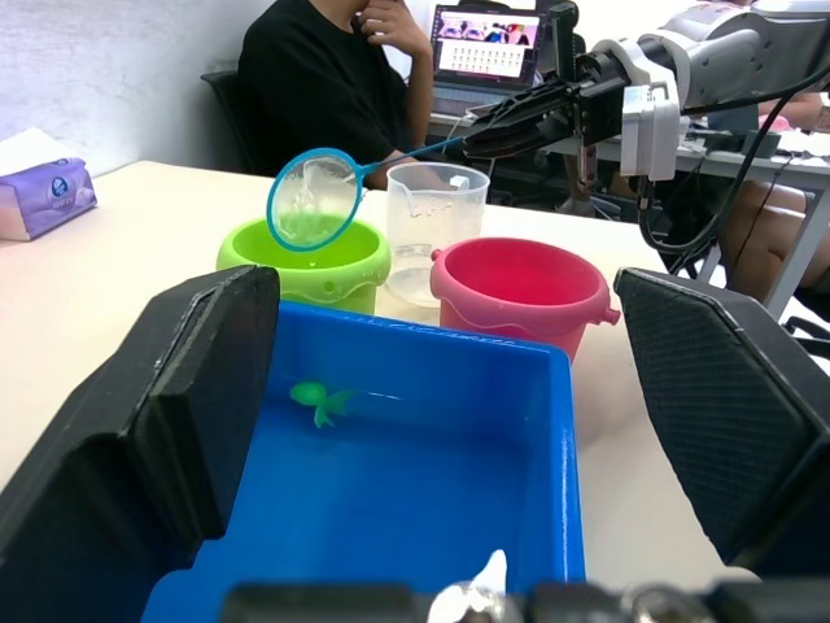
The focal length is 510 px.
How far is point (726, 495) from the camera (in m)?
0.067
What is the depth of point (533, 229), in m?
0.640
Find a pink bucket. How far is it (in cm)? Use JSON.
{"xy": [497, 286], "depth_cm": 37.4}
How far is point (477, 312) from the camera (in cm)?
29.5
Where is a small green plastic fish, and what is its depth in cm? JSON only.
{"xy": [313, 395], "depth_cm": 30.2}
